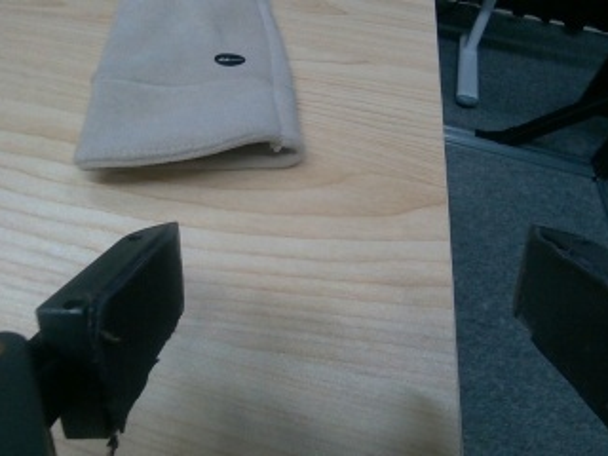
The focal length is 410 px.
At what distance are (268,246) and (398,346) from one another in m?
0.05

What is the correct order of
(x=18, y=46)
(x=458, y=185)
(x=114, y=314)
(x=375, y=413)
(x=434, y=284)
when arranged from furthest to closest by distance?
(x=458, y=185)
(x=18, y=46)
(x=434, y=284)
(x=375, y=413)
(x=114, y=314)

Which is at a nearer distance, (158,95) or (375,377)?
(375,377)

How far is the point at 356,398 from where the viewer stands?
11.3 cm

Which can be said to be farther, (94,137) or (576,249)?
(94,137)

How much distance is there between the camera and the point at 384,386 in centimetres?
11.6

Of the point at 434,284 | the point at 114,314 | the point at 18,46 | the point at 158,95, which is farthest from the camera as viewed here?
the point at 18,46

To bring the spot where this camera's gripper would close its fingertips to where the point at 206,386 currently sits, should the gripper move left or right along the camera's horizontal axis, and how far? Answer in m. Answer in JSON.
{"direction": "left", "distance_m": 0.036}

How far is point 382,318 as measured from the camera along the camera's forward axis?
130 millimetres

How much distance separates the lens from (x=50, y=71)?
0.20 meters

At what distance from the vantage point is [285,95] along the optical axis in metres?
0.19

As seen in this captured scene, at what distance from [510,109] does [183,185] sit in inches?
58.56

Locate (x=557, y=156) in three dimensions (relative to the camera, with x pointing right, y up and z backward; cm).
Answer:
(75.7, 21.3, -121.9)

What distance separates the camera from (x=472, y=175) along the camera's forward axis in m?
1.13

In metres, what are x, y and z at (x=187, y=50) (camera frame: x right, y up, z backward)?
(-0.056, 0.086, -0.199)

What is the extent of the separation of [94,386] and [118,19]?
211 mm

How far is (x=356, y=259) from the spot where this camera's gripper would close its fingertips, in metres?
0.03

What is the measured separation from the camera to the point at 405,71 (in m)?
0.24

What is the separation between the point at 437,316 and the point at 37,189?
14.8 centimetres

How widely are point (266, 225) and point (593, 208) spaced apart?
1.24 m

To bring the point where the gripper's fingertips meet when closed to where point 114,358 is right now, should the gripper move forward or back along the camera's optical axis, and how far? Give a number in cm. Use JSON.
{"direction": "back", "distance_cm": 4.5}

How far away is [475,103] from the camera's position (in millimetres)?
1363

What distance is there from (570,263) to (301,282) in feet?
0.26

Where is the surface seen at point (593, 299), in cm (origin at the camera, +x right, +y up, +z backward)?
(5.0, -1.2, -7.1)

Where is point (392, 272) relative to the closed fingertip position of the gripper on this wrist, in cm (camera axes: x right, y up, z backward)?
(2.1, -0.9, -3.0)

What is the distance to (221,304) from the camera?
0.419ft

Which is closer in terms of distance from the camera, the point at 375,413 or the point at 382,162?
the point at 375,413
